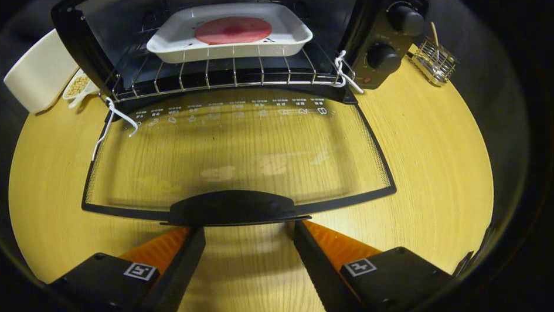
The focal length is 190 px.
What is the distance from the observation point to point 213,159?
18.1cm

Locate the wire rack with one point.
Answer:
(221, 77)

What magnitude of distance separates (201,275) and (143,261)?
0.081m

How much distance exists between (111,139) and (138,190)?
0.309 feet

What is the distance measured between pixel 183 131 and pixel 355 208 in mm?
210

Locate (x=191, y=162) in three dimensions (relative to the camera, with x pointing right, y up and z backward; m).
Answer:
(-0.085, -0.008, -0.176)

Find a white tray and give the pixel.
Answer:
[174, 39]

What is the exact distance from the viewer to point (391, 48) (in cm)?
14.5

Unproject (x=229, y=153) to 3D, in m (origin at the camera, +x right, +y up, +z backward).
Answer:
(-0.048, 0.002, -0.187)

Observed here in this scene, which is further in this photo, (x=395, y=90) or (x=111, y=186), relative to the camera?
(x=395, y=90)

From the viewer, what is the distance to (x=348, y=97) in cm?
19.8

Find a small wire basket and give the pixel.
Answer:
[434,61]

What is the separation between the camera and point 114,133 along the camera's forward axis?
0.172m

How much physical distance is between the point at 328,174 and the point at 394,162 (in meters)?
0.102

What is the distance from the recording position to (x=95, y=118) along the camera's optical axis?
0.179 m

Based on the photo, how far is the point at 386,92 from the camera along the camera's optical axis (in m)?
0.270

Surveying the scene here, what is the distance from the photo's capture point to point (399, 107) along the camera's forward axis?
0.258 m

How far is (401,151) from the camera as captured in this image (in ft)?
0.718

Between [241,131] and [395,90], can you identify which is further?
[395,90]

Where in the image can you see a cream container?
(40,71)

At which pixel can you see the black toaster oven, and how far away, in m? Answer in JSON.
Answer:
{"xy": [386, 39], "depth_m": 0.138}
